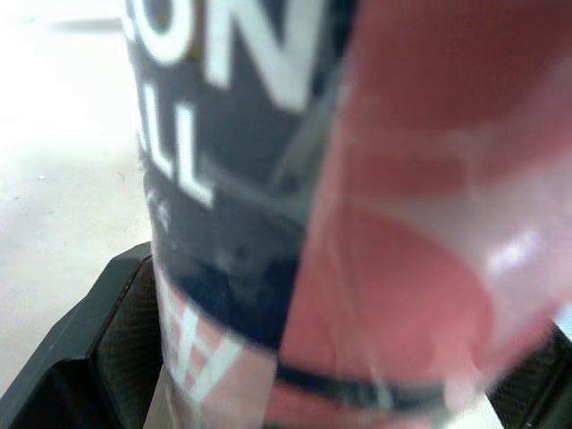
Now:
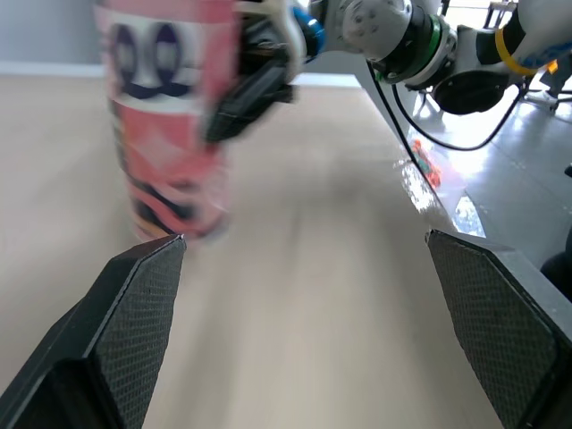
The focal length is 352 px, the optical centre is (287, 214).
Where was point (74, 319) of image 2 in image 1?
on the gripper
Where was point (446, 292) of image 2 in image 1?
on the gripper
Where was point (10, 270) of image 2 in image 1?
out of view
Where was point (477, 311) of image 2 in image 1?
on the gripper
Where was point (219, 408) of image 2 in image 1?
out of view
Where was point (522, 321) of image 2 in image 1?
on the gripper
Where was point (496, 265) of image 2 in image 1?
on the gripper
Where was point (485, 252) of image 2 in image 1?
on the gripper
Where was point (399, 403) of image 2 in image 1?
out of view
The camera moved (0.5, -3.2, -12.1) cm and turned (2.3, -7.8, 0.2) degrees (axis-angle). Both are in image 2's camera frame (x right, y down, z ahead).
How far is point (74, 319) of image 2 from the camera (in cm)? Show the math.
Same point in image 1: it moves with the camera, so can't triangulate
Estimated depth ≈ 6.1 cm
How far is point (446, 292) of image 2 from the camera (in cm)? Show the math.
Same point in image 1: it moves with the camera, so can't triangulate
Estimated depth ≈ 9.1 cm
